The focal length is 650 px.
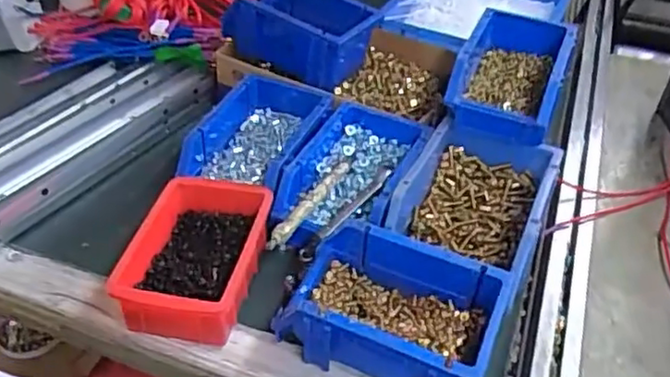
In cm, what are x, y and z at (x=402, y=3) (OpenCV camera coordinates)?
(8.9, -24.4, 85.8)

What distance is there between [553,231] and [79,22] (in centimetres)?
63.5

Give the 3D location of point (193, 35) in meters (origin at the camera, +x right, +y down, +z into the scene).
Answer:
(-0.180, -0.194, 0.825)

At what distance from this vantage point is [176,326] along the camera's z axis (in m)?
0.520

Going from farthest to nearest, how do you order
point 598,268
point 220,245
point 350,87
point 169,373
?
1. point 350,87
2. point 598,268
3. point 220,245
4. point 169,373

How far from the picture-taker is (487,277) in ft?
1.630

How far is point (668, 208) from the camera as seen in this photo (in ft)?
2.328

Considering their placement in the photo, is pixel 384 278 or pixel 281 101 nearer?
pixel 384 278

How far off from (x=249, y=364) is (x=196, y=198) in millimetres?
164

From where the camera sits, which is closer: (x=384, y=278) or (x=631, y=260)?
(x=384, y=278)

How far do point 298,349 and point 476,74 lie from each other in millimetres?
356

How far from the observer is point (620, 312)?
60.6 cm

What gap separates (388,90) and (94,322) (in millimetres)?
407

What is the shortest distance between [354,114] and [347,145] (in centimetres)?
3.6

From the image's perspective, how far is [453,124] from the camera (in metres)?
0.644

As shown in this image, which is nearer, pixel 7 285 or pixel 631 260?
pixel 7 285

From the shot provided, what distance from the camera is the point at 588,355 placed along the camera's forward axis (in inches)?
22.39

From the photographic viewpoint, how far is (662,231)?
26.73 inches

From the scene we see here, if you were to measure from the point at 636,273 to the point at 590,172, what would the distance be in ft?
0.503

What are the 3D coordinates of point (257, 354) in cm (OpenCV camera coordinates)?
(-6.2, 13.2, 51.8)

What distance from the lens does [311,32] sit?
0.710 m

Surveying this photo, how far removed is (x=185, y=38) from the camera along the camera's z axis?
32.29 inches

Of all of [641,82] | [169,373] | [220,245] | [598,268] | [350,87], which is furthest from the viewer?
[641,82]
